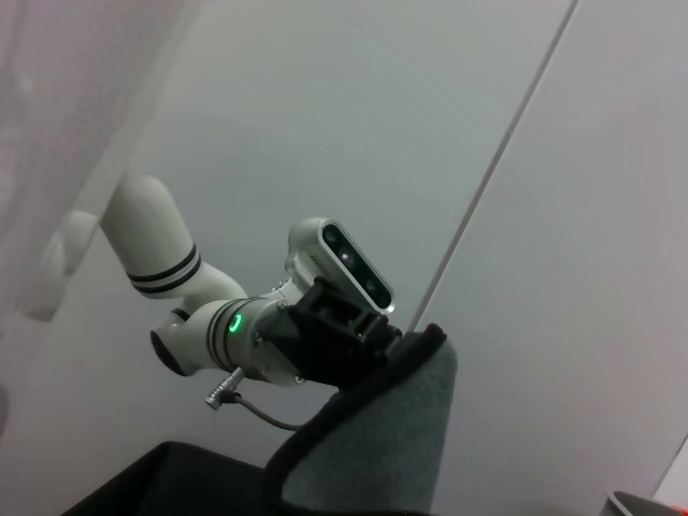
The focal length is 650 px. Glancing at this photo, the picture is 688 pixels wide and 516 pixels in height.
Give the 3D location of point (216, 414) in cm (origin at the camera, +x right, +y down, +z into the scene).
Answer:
(-15.4, 17.6, 74.6)

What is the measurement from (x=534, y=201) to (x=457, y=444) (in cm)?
30.1

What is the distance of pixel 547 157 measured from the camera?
2.373ft

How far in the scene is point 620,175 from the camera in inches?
29.14

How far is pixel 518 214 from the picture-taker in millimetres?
731

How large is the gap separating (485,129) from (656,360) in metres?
0.355

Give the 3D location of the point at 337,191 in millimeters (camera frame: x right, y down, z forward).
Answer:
(-16, -74, 702)

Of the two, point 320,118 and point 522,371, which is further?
point 522,371

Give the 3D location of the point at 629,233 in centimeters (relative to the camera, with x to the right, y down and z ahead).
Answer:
(32.0, -3.0, 75.5)

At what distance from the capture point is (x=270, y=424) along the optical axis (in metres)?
0.759

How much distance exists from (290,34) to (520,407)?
498 millimetres

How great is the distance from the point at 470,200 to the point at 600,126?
0.166 meters

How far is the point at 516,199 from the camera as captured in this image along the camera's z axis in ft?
2.386

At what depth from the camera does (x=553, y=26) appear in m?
0.702

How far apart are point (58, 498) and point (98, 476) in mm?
50

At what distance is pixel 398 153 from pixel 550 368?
31.5 centimetres

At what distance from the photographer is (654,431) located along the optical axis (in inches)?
32.08

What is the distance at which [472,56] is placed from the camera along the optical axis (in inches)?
27.32

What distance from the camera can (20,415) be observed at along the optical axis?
717 millimetres

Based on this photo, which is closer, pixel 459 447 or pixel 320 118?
pixel 320 118
